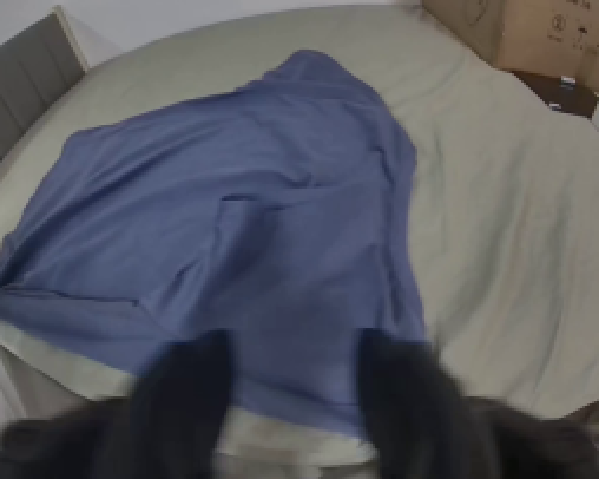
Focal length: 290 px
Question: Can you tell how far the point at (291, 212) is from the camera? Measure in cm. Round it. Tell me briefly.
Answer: Around 29cm.

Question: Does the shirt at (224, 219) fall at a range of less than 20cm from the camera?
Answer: Nope

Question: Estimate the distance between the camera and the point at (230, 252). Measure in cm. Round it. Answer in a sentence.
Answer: I'd estimate 27cm.

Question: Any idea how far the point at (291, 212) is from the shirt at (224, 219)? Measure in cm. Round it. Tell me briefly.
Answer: ~7cm

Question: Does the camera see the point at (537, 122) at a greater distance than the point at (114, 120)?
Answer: Nope

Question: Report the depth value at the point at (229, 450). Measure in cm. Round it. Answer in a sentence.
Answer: It's roughly 19cm from the lens.

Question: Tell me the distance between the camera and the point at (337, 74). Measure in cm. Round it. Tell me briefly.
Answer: Looks like 44cm.

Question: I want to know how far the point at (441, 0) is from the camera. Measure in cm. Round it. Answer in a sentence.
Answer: The depth is 60cm.

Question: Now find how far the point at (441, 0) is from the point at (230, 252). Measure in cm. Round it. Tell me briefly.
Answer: Straight line: 95cm.

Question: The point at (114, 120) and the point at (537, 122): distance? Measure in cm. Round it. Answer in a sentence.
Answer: The distance is about 81cm.

